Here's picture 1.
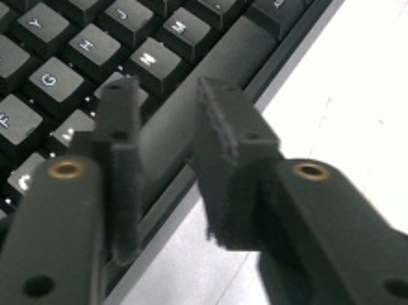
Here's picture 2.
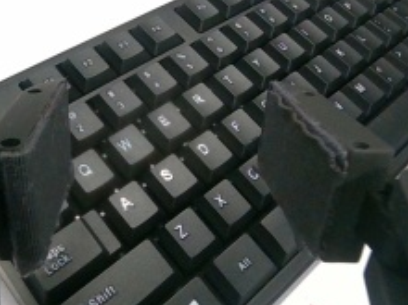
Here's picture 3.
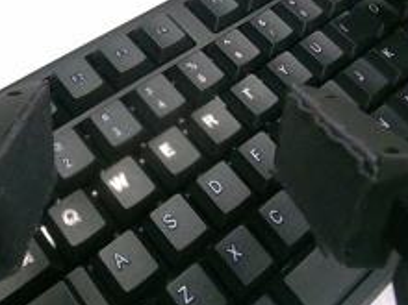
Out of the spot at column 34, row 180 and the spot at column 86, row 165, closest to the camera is the spot at column 34, row 180.
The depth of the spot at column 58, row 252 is 0.112m.
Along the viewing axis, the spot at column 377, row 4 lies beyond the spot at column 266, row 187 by 0.048m.
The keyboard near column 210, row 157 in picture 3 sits 0.137m from the camera.
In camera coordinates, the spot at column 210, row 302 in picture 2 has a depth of 0.129m.
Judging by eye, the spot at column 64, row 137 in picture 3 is 0.124m from the camera.
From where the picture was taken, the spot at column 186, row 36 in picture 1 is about 0.142m away.
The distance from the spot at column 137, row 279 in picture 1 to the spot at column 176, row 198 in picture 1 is 0.028m.
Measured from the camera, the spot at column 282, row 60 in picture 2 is 0.194m away.
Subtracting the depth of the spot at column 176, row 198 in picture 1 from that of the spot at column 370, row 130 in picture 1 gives 0.045m.
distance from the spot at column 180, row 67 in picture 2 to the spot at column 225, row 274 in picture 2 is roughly 0.087m
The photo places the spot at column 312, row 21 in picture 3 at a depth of 0.171m.
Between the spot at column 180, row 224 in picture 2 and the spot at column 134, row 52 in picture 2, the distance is 0.077m.
